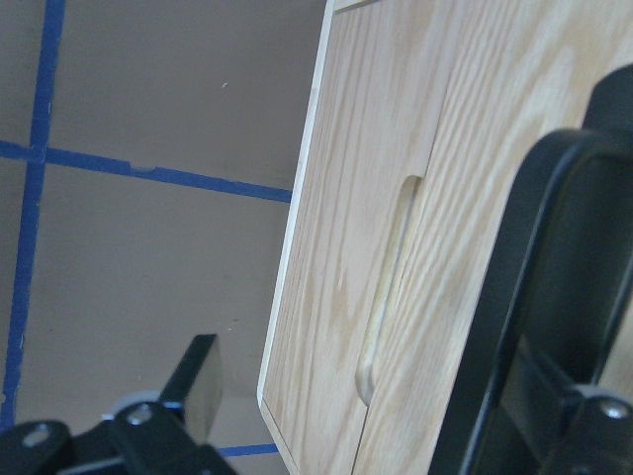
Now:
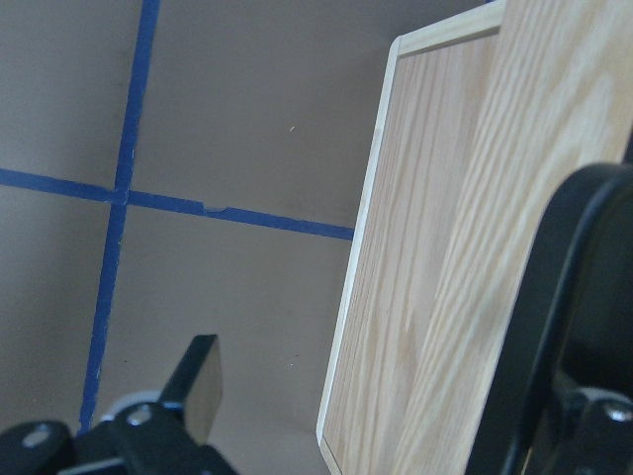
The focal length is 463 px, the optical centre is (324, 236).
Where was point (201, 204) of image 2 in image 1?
[128, 164]
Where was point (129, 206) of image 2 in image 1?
[47, 165]
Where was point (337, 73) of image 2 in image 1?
[271, 28]
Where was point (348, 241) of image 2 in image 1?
[285, 204]
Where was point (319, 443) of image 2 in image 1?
[260, 406]
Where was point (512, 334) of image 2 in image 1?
on the gripper
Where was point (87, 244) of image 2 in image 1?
[1, 206]
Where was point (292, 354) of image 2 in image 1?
[230, 319]
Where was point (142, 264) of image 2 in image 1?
[65, 227]
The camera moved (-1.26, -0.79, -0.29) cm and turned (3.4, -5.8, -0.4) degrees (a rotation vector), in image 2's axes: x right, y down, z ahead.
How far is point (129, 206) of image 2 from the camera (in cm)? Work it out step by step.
Match in image 1: (47, 165)
Lens distortion: small
With the camera's turn undone = (47, 165) rotated by (-3.4, 5.8, 0.4) degrees = (109, 194)
Disparity in x = 109 - 129 = -20 px
Pixels from centre = 109 - 324 = -215 px
Depth = (focal length * move right - pixels from centre * move ahead) / disparity = (463 * (-1.26) - (-215) * (-0.29)) / (-20) = (-583.38 - 62.35) / (-20) = -645.73 / (-20) = 32.3 cm
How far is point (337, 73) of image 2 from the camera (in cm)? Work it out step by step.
Match in image 1: (271, 28)
Lens distortion: small
With the camera's turn undone = (271, 28) rotated by (-3.4, 5.8, 0.4) degrees = (320, 61)
Disparity in x = 320 - 337 = -17 px
Pixels from centre = 320 - 324 = -4 px
Depth = (focal length * move right - pixels from centre * move ahead) / disparity = (463 * (-1.26) - (-4) * (-0.29)) / (-17) = (-583.38 - 1.16) / (-17) = -584.54 / (-17) = 34.4 cm
